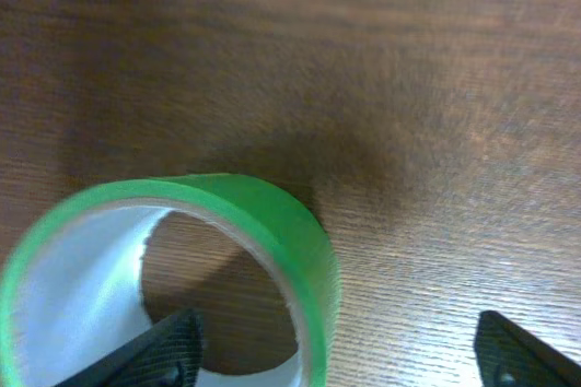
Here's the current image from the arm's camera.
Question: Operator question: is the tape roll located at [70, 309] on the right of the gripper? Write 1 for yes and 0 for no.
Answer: 0

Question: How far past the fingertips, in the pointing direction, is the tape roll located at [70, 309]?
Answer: Roughly 1.1 centimetres ahead of the tips.

